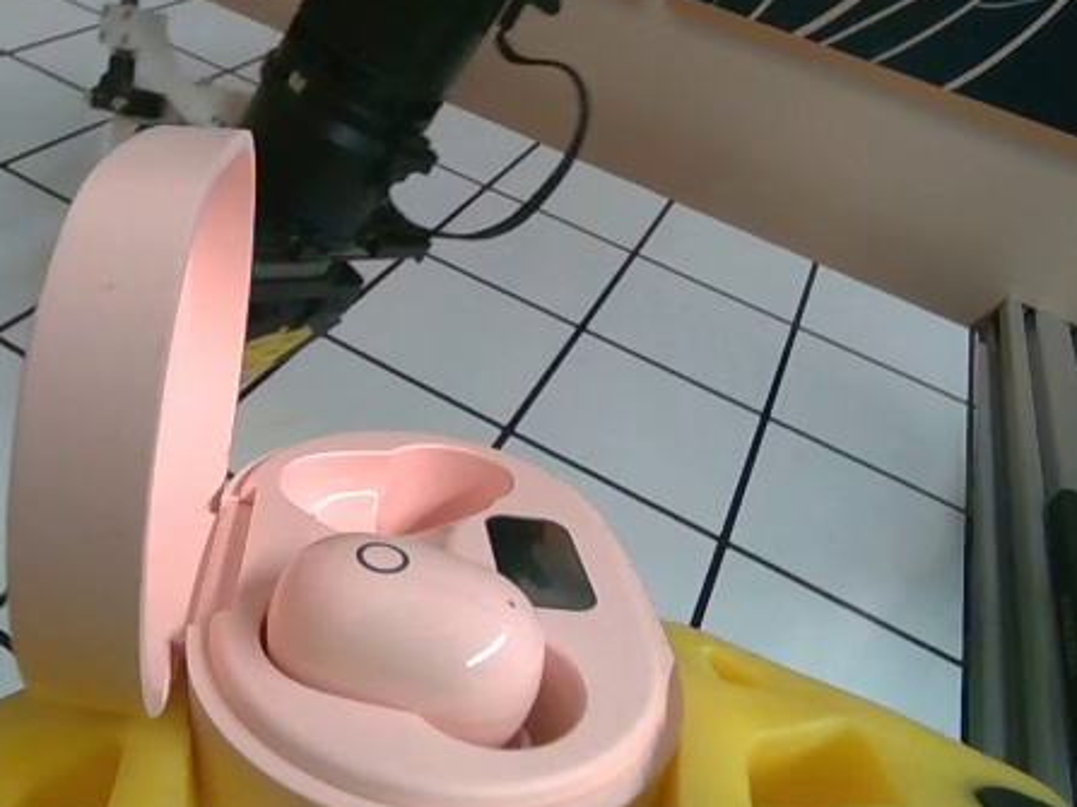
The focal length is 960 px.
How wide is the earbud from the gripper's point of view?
13 millimetres

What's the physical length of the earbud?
21 millimetres

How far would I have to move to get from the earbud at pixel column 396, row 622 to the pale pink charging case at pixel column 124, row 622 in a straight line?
19 millimetres

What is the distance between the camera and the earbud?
68 millimetres

